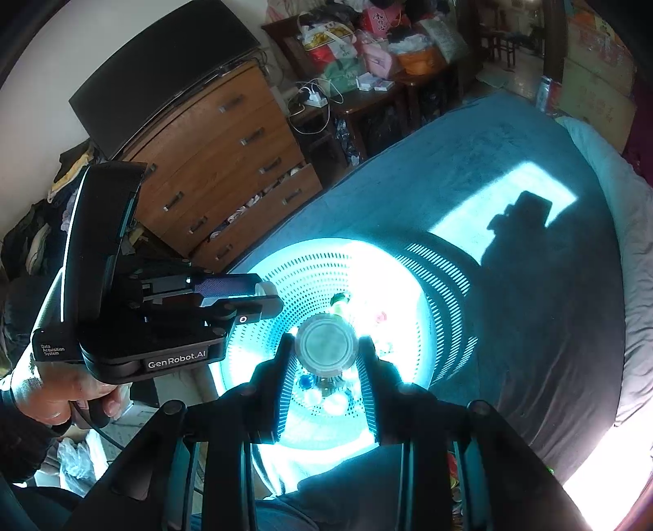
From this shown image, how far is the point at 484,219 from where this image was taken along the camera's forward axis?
0.47 m

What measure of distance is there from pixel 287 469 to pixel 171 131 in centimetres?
110.9

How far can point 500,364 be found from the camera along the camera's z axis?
35.0cm

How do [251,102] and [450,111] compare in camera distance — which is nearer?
[450,111]

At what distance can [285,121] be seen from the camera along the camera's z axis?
96.6cm

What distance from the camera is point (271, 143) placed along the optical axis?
39.52 inches

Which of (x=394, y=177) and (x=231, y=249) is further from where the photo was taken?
(x=231, y=249)

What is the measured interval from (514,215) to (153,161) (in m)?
1.19

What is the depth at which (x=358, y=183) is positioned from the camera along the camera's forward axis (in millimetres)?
621

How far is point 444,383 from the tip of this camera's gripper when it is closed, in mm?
349

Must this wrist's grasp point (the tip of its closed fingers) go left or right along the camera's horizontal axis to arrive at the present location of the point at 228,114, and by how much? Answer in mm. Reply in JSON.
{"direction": "left", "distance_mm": 391}

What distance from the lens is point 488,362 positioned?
36.0cm

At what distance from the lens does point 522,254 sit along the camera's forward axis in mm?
413

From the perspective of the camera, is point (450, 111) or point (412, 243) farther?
point (450, 111)

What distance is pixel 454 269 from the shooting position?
44.9cm

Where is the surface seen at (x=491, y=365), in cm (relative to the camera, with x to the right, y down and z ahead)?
(29.3, 15.8, 35.6)

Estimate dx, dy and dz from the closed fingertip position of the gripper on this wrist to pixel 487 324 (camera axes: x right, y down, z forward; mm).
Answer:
(297, 51, 258)

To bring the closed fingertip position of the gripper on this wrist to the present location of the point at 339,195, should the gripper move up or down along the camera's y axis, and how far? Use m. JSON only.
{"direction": "up", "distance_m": 0.245}

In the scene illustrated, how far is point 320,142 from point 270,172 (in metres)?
0.32

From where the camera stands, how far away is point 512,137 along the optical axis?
53.8 cm

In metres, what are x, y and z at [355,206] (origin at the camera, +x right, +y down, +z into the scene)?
(0.071, -0.172, 0.591)

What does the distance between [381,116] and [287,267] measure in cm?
116.4

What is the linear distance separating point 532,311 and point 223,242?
1.26 metres

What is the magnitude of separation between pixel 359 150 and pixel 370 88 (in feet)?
1.20

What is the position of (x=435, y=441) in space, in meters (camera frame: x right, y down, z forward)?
(0.034, 0.051, 0.060)

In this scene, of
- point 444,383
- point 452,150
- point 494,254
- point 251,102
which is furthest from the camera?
point 251,102

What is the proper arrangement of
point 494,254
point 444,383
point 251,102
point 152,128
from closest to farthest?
point 444,383 < point 494,254 < point 152,128 < point 251,102
